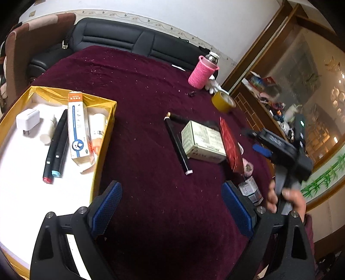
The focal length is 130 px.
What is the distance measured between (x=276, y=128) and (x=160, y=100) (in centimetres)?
98.2

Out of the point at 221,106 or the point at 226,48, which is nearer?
the point at 221,106

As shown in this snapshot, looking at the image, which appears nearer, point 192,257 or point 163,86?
point 192,257

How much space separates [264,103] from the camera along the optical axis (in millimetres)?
978

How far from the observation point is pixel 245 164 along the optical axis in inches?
13.03

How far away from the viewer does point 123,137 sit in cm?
23.7

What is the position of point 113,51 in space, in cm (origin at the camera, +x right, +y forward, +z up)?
(-27.5, 46.4, 44.3)

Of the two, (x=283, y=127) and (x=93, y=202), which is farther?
(x=283, y=127)

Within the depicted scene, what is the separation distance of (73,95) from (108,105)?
0.251 ft

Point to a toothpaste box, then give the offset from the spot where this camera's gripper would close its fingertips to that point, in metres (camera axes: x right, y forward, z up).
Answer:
(77, 127), offset (-0.149, 0.040, 0.063)

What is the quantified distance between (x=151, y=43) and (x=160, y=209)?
146.2cm

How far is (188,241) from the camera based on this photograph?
0.17m

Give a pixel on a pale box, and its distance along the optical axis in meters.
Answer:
[203,142], 0.260 meters

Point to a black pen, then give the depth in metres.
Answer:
(176, 144), 0.273 metres

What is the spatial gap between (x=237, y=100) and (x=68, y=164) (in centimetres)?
154.7

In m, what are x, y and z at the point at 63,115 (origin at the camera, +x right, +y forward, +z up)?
(-0.197, 0.178, 0.054)

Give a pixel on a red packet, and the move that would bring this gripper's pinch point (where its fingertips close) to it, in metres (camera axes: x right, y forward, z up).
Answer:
(229,146), offset (0.129, 0.145, 0.031)

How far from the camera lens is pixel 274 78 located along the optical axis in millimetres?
1058

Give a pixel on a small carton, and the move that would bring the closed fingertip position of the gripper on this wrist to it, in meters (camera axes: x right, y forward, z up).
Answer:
(250, 189), offset (0.194, 0.142, -0.076)

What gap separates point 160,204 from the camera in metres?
0.19

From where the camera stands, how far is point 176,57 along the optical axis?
4.060ft

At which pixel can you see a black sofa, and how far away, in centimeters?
(120, 41), 96.7 centimeters

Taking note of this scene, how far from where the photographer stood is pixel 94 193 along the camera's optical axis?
0.13m
